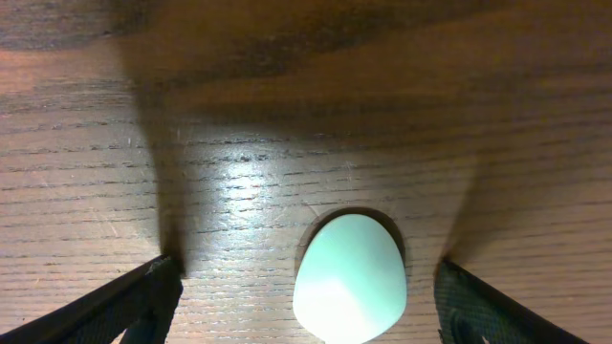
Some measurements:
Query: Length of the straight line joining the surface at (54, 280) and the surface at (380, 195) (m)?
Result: I get 0.105 m.
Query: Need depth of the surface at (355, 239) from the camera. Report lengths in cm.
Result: Its depth is about 8.5 cm.
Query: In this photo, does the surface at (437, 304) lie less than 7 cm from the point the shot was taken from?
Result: No.
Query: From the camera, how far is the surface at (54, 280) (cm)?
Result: About 9.8 cm from the camera.
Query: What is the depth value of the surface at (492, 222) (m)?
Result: It's 0.085 m away.
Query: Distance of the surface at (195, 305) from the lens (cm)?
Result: Approximately 10.5 cm.
